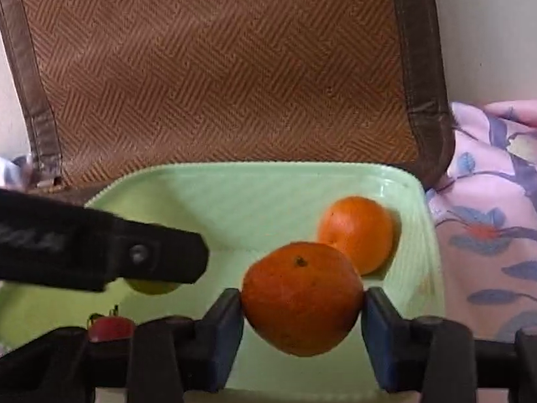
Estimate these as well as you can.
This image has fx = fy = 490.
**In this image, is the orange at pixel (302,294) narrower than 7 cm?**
Yes

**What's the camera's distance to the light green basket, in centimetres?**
28.0 cm

